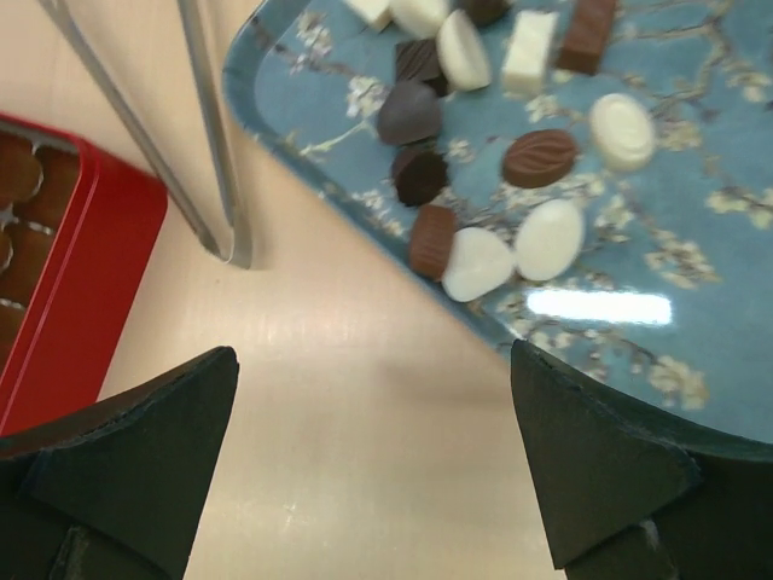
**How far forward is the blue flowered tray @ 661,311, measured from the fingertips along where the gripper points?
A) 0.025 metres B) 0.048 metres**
B

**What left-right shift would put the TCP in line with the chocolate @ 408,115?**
0.015 metres right

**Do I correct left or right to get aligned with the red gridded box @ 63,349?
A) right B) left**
B

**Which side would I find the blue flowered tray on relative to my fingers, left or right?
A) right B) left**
A

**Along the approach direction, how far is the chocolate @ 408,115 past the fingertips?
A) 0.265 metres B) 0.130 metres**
B

